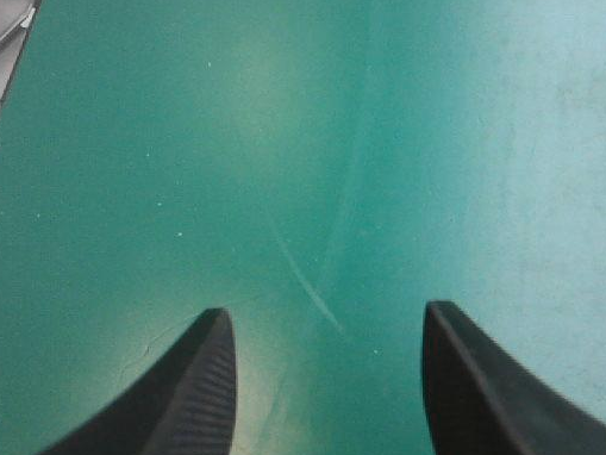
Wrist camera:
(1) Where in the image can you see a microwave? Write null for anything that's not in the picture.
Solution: null
